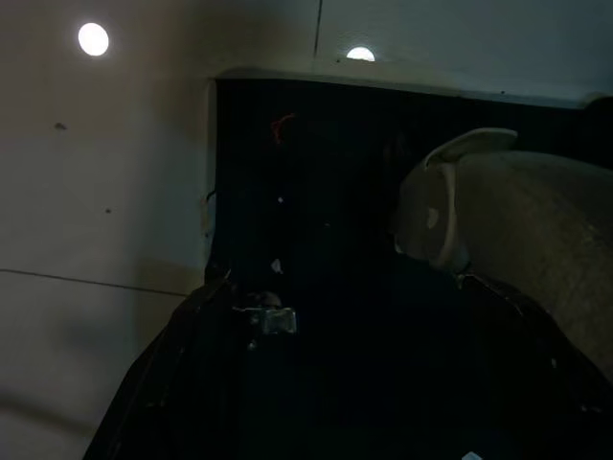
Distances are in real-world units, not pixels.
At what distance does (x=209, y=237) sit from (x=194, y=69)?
0.270 m

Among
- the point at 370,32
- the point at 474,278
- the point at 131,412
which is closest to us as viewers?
the point at 131,412

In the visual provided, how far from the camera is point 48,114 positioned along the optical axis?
63.2 centimetres

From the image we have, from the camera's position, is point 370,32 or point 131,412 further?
point 370,32

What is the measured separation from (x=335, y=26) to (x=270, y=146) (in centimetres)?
20.5

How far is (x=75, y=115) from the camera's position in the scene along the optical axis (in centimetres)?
63.5

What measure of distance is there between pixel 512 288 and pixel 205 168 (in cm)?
60.9

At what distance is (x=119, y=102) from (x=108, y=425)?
0.677 meters

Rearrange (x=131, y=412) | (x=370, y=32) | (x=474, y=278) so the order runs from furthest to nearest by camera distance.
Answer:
(x=370, y=32) > (x=474, y=278) > (x=131, y=412)

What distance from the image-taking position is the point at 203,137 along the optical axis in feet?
2.100

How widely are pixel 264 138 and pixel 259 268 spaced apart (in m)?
0.207

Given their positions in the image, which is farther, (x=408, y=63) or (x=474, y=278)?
(x=408, y=63)

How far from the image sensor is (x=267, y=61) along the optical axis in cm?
61.8

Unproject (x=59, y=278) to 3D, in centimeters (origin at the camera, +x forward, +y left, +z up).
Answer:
(71.2, 46.3, -8.9)

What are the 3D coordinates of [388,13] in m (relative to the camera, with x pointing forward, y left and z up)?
(0.591, -0.113, 0.325)

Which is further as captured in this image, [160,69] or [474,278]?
[160,69]

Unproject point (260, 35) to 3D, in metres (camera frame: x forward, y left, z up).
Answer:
(0.605, 0.082, 0.298)

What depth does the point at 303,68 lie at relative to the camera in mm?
622

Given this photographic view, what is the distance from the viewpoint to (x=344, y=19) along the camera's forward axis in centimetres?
59.4

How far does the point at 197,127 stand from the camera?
63.9 centimetres

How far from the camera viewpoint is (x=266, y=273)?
0.630 metres

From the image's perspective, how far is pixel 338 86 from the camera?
61.3cm

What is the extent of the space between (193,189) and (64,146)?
0.224 meters
